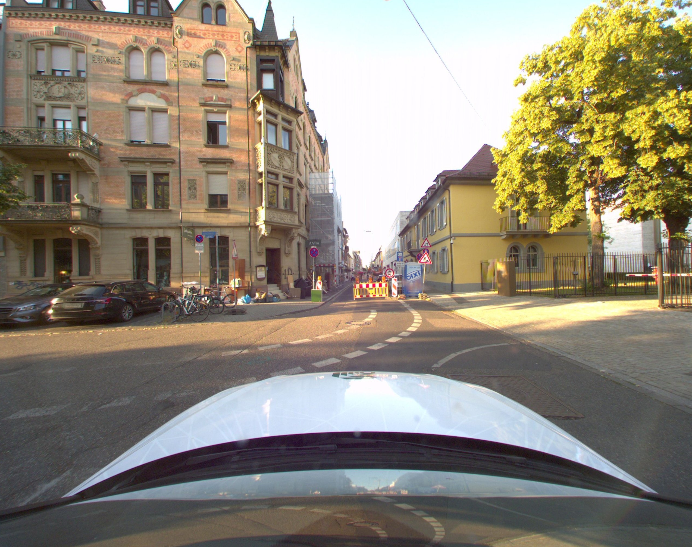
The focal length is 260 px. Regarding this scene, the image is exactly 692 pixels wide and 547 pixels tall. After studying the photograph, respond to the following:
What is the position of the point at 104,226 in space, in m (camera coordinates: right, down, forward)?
(-13.54, -2.60, 14.98)

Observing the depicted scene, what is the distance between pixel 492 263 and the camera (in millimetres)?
18735

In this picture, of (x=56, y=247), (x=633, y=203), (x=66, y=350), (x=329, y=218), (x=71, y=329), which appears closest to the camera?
(x=66, y=350)

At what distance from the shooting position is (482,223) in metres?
18.7

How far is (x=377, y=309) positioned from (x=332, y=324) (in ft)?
12.2

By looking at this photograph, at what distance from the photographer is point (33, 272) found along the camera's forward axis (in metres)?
14.8

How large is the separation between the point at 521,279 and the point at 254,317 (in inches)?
731

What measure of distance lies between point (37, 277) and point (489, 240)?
27889 millimetres

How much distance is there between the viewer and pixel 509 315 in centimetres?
910

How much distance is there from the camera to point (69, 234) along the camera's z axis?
14887 mm

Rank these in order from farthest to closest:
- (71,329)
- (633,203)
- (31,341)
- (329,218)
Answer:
(329,218) → (633,203) → (71,329) → (31,341)

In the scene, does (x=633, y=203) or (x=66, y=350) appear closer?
(x=66, y=350)

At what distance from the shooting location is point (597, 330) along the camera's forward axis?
6422 mm

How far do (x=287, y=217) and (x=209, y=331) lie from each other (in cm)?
998

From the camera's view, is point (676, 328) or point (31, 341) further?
point (31, 341)

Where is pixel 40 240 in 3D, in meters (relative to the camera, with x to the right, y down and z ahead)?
(-16.87, -1.82, 14.85)

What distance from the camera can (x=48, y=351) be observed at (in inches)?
229

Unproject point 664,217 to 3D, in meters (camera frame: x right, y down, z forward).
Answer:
(18.03, -3.10, 14.58)

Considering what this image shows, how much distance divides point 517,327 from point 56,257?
2266cm

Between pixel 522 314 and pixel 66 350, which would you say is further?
pixel 522 314

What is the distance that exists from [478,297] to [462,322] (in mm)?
7507

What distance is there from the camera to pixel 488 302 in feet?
41.5

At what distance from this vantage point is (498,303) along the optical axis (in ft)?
39.5
